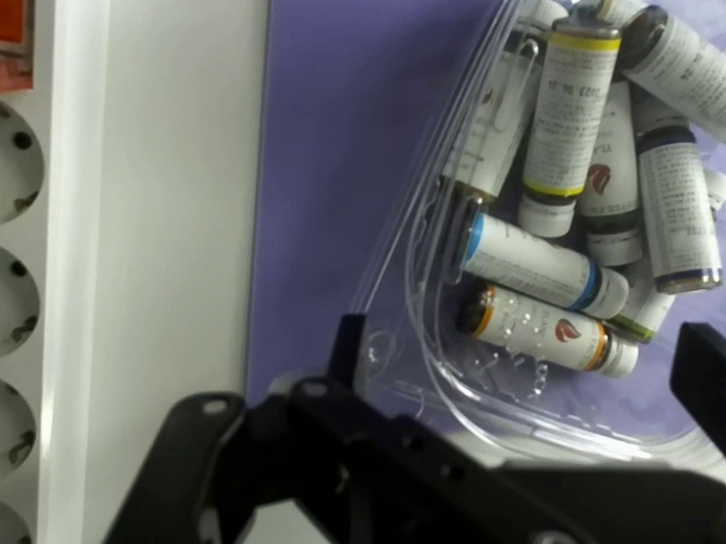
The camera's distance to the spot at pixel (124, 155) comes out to 22 centimetres.
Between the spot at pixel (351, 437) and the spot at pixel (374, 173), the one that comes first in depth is the spot at pixel (351, 437).
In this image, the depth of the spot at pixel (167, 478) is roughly 9 centimetres.
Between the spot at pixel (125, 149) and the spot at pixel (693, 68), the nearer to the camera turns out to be the spot at pixel (693, 68).
